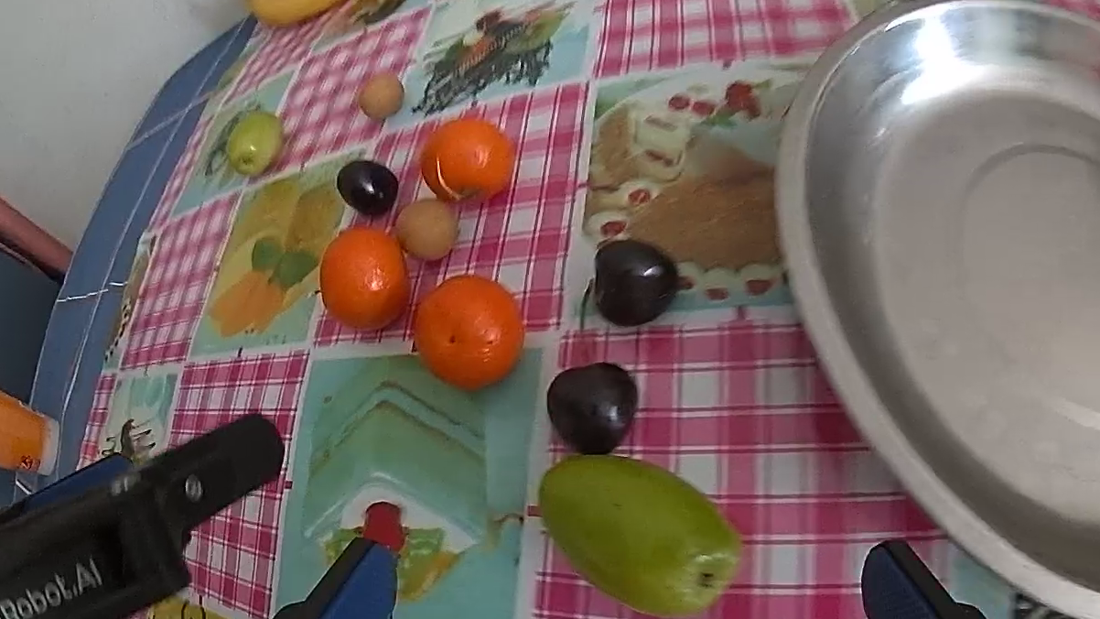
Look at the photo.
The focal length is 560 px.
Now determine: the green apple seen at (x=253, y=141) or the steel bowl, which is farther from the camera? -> The green apple
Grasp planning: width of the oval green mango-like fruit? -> 3.5cm
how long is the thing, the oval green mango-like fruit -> 5.5cm
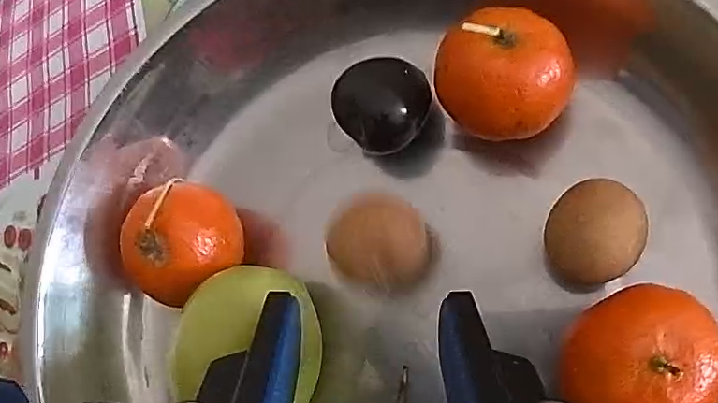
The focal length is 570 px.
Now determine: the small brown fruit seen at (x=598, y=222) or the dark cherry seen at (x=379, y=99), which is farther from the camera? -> The dark cherry
